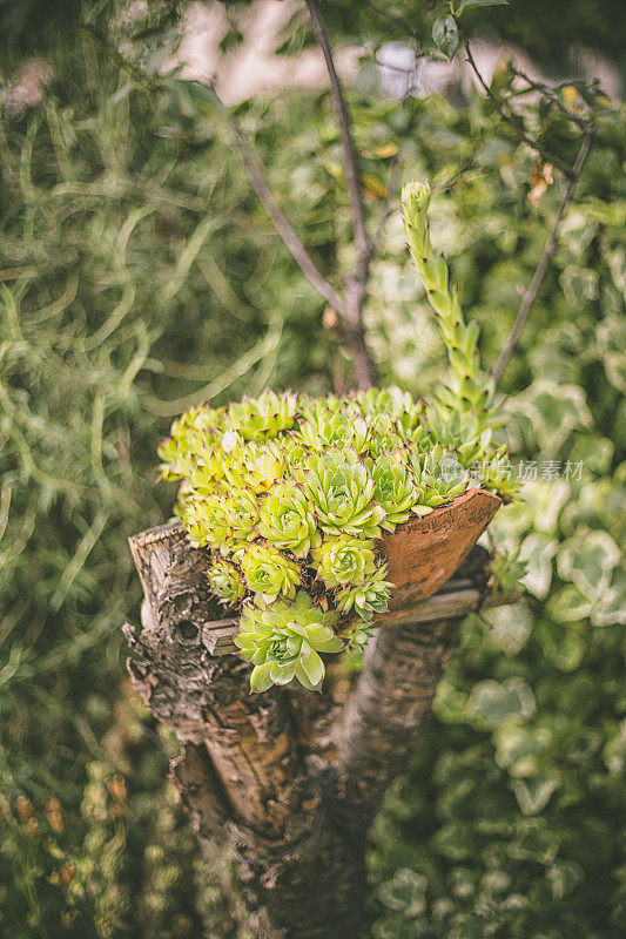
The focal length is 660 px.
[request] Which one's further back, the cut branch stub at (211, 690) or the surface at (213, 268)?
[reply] the surface at (213, 268)
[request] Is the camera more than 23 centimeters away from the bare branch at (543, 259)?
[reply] yes
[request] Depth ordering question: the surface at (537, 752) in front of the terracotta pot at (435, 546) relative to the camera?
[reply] no
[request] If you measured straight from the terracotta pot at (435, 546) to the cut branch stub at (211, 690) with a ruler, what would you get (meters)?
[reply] ~0.170 meters
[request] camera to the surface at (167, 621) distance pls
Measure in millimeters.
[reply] ~403 millimeters
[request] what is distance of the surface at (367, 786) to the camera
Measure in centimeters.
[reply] ~53.8 centimeters
